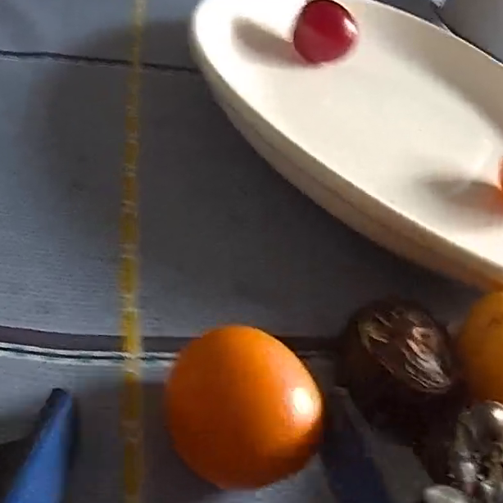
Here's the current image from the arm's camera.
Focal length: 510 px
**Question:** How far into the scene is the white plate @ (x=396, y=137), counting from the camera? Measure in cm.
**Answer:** 24.0 cm

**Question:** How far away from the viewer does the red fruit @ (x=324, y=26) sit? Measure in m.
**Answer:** 0.247 m

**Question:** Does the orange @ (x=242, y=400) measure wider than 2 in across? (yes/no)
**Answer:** No

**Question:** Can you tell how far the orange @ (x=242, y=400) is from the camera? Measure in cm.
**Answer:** 10.3 cm

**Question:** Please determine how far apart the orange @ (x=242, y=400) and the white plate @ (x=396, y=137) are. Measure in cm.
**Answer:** 19.3 cm

